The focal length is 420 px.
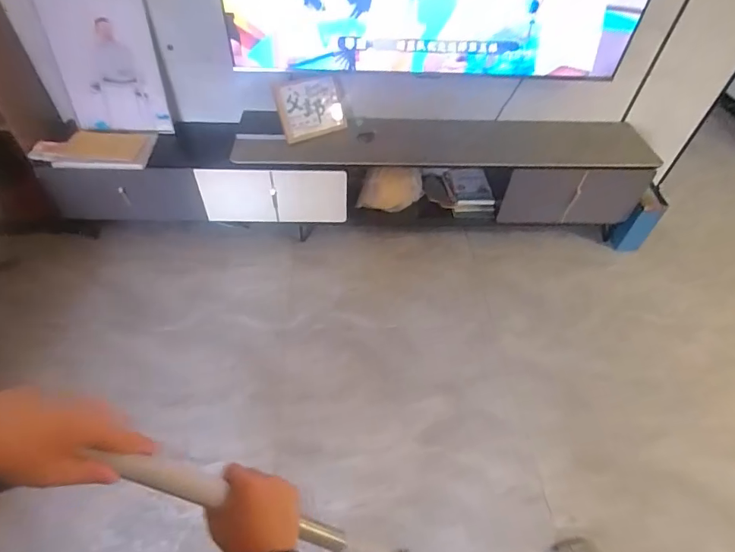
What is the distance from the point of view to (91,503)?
3.724 feet

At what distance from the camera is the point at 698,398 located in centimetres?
145.1

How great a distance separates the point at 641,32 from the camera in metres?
1.443

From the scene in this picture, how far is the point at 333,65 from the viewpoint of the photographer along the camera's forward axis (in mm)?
1532

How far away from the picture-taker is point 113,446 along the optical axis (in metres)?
0.356

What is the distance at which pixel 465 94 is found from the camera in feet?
5.471

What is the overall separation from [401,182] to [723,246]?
5.746 feet

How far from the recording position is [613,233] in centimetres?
188.8

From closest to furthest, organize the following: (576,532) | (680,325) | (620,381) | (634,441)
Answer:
(576,532) < (634,441) < (620,381) < (680,325)

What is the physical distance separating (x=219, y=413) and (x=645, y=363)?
1.513 metres

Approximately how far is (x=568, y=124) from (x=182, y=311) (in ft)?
5.689

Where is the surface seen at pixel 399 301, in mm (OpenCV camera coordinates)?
(129, 101, 1677)

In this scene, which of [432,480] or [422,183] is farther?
[422,183]

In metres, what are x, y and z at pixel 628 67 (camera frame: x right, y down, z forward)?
(0.955, -0.763, 1.542)

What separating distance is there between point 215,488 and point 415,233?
1519mm

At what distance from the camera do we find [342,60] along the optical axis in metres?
1.511

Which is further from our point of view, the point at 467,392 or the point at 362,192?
the point at 362,192

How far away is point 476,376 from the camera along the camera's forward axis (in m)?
1.460

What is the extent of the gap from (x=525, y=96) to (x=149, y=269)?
5.553ft

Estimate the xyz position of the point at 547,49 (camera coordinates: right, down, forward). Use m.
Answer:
(0.647, -0.813, 1.510)

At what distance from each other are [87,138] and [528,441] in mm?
1971

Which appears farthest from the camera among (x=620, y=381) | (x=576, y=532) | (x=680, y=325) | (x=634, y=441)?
(x=680, y=325)
